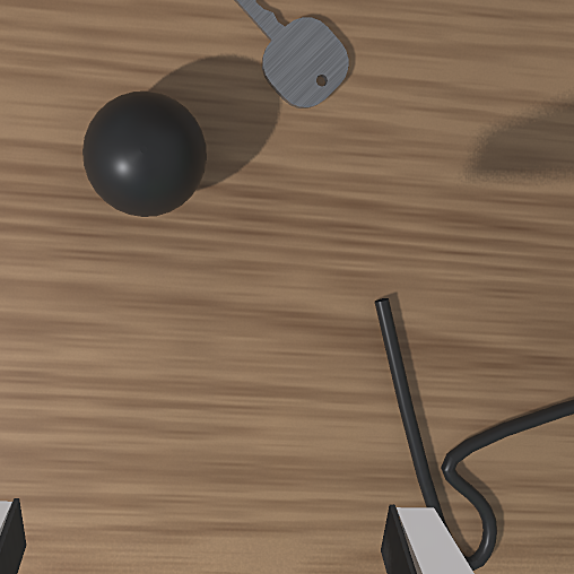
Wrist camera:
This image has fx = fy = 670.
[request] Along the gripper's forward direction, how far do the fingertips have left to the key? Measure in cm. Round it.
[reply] 16
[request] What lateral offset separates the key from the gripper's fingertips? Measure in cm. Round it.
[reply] right by 3
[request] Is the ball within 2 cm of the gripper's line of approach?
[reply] no
